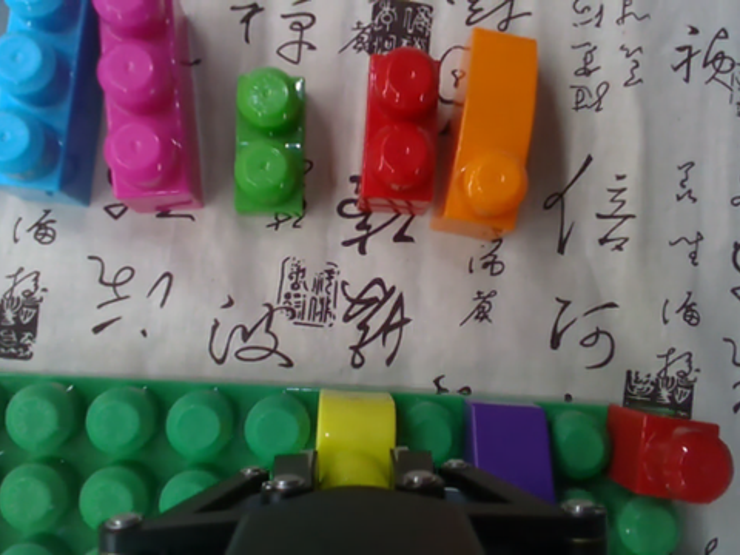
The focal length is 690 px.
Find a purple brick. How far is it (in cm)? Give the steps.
Pixel: (506, 426)
Opposite edges: (466, 451), (549, 451)
Apparent size = 549 − 466 = 83 px
Actual size ≈ 3.3 cm
Distance = focal length × actual size ÷ apparent size = 690 × 3.3 ÷ 83 = 27.4 cm
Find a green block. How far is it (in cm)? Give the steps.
Pixel: (270, 159)
Opposite edges: (268, 212), (272, 68)
Apparent size = √((272 − 268)² + (212 − 68)²) = 144 px
Actual size ≈ 6.2 cm
Distance = focal length × actual size ÷ apparent size = 690 × 6.2 ÷ 144 = 29.7 cm
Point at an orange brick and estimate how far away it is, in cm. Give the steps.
Pixel: (489, 179)
Opposite edges: (455, 128), (529, 143)
Apparent size = √((529 − 455)² + (143 − 128)²) = 76 px
Actual size ≈ 3.3 cm
Distance = focal length × actual size ÷ apparent size = 690 × 3.3 ÷ 76 = 30.0 cm
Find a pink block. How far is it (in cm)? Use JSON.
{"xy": [142, 76], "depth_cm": 27.5}
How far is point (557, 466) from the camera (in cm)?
29.5
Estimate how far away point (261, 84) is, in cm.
29.8
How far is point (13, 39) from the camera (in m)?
0.274
